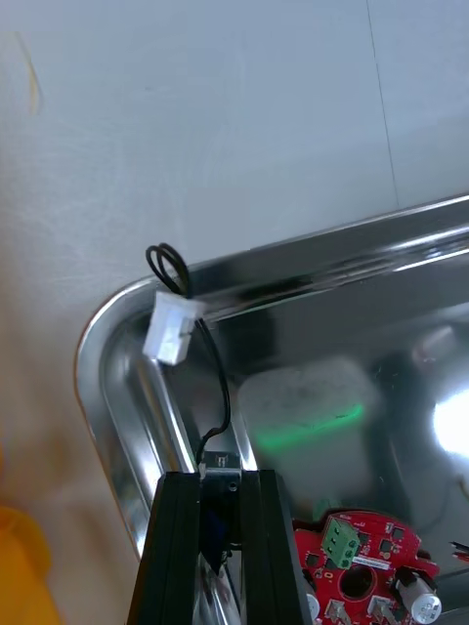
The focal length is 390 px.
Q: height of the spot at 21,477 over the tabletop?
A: It's 0.0 inches up.
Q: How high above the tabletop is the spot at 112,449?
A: Its height is 1.3 inches.
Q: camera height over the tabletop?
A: It's 6.6 inches up.
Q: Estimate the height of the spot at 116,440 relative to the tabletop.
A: Its height is 1.3 inches.
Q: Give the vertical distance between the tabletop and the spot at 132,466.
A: It's 1.2 inches up.
